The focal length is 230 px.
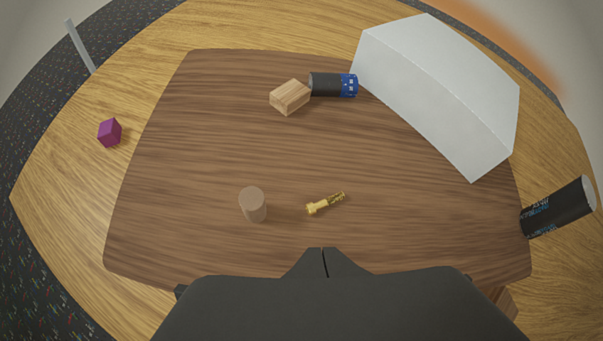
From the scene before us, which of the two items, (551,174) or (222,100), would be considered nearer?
(222,100)

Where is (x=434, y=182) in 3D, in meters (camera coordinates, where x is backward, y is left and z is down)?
(-0.256, -0.165, 0.016)

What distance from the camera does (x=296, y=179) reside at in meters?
0.24

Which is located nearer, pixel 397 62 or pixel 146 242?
pixel 146 242

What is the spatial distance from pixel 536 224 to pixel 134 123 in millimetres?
585

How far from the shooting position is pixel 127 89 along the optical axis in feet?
0.92

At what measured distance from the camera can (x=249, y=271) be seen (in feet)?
0.63

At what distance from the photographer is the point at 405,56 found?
0.24m

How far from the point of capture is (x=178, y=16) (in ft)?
1.30

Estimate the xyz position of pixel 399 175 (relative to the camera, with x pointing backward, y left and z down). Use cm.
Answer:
(-25.5, -11.5, 0.6)

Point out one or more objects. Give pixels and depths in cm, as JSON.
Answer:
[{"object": "can", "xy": [551, 208], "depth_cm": 18.0}, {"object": "box", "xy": [441, 89], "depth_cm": 22.5}, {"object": "battery", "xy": [333, 84], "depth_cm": 27.4}, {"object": "block", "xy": [289, 96], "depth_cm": 26.5}, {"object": "bolt", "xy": [323, 203], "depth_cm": 22.0}, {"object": "cylinder", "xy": [253, 204], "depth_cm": 18.0}]

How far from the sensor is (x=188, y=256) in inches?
7.49

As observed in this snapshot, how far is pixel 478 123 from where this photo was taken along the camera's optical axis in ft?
0.69

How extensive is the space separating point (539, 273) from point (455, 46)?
1.326 feet

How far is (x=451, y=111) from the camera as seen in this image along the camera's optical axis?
23.1cm

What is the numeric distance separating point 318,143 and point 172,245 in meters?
0.19

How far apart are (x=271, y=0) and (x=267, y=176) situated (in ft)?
1.54

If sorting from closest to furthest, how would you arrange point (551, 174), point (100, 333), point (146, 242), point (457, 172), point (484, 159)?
point (146, 242) → point (484, 159) → point (457, 172) → point (551, 174) → point (100, 333)
